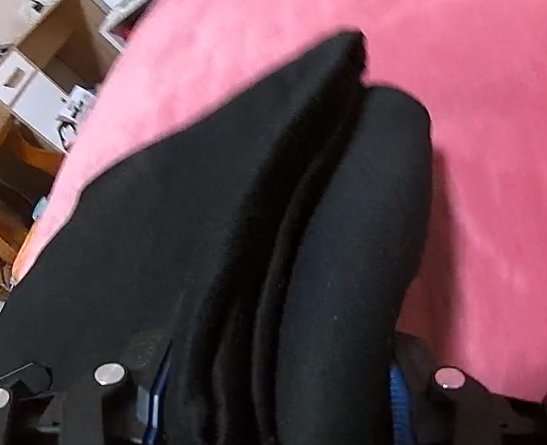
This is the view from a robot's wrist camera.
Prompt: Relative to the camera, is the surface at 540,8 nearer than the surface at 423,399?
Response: no

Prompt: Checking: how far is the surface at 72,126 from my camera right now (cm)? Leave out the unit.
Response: 144.2

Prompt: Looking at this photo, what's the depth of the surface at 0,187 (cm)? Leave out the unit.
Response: 141.1

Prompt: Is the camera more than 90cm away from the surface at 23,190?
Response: yes

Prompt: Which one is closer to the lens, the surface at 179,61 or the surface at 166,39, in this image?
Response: surface at 179,61

